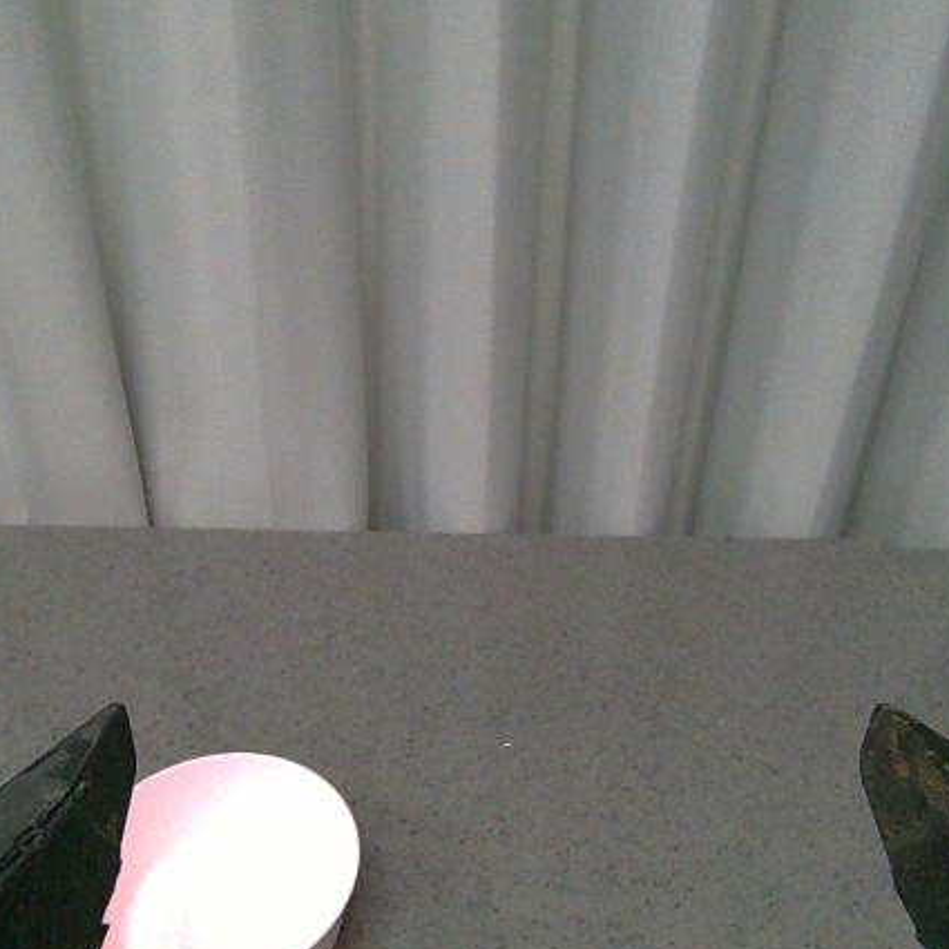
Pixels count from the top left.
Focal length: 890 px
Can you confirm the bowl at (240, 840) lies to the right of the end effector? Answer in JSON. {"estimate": false}
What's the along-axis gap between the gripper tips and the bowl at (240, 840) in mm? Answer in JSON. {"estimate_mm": 224}
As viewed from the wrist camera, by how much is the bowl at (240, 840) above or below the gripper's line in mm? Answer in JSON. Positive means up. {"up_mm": -282}
